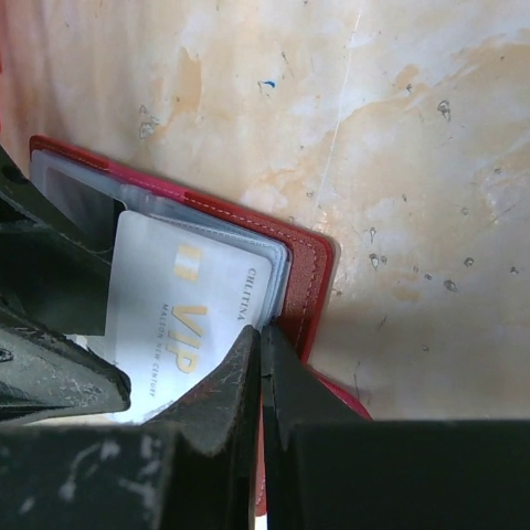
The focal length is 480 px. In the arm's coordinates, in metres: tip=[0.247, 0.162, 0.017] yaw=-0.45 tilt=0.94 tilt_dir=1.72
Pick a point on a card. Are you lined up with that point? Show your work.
Card: pixel (188, 293)
Spot straight below the gripper: (278, 329)
Gap right in the image ≈ -0.025 m
Gap up in the image ≈ 0.011 m
Image right, in the arm's axes = (cos(yaw), sin(yaw)) = (cos(-0.45), sin(-0.45)) = (0.900, -0.435)
Image up, in the arm's axes = (-sin(yaw), cos(yaw)) = (0.435, 0.900)
Move = gap right · image right + gap up · image up = -0.025 · (0.900, -0.435) + 0.011 · (0.435, 0.900) = (-0.018, 0.021) m
Target = tip + move = (0.247, 0.162) + (-0.018, 0.021) = (0.229, 0.183) m
Length of the move = √((-0.018)² + 0.021²) = 0.028 m
Lined up (within 0.02 m)? 0.028 ≥ 0.02, so no
